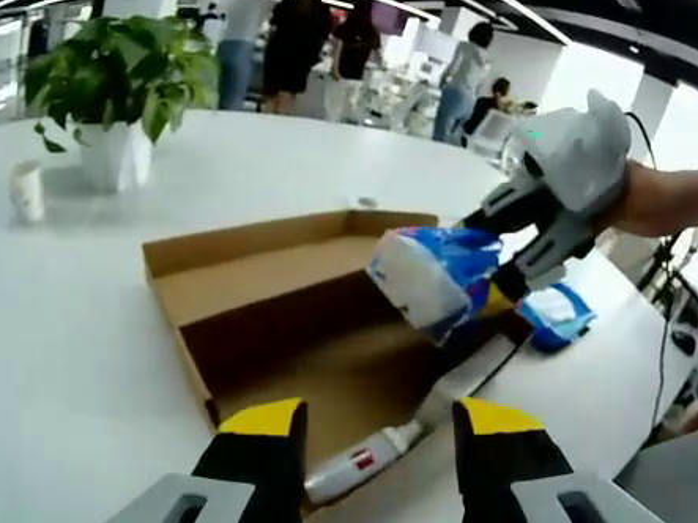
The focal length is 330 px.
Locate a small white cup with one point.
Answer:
(25, 191)

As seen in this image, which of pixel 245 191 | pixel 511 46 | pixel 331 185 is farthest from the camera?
pixel 511 46

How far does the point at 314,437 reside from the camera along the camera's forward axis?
252mm

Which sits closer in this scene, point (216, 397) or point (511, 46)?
point (216, 397)

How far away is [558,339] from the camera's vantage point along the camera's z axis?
0.381 m

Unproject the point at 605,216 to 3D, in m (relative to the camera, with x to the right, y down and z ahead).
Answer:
(0.188, -0.033, 0.191)

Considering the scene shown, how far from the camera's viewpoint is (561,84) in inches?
167.19

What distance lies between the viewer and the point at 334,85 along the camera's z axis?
8.944ft

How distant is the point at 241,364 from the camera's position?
27.8 cm

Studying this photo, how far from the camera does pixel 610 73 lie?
3.443m

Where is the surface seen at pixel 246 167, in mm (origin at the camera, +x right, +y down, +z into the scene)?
(-213, -190, 644)

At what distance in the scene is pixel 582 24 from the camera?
10.407 ft

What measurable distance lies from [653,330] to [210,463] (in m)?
0.848

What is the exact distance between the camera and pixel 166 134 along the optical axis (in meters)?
0.710

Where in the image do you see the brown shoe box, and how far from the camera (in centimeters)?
[281,325], 28.3 centimeters

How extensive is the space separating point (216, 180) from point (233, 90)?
7.750 feet

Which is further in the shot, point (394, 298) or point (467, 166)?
point (467, 166)

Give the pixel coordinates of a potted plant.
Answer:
(118, 76)

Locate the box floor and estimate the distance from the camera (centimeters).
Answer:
(285, 366), 30.5 centimeters

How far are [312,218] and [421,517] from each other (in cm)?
37.0

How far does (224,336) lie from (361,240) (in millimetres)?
246
